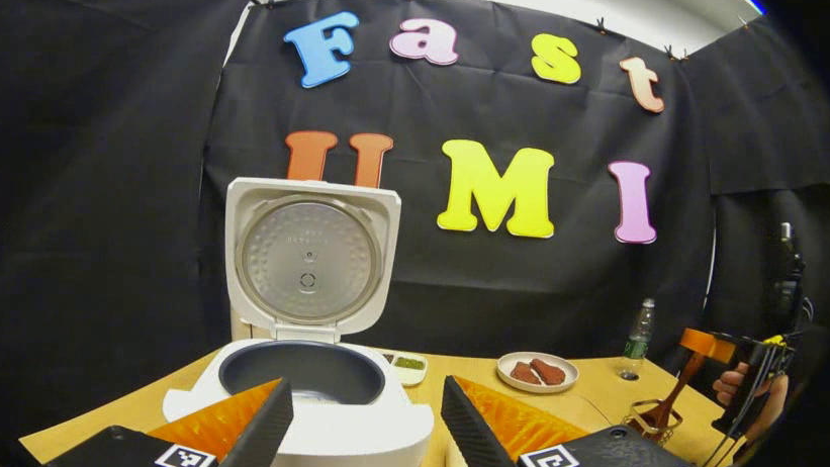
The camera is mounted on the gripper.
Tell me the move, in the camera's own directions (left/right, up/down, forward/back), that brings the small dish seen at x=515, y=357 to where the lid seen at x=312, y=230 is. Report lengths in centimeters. left: 41.3, then up: 33.5, then back: 29.0
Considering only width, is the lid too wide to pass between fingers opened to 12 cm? Yes
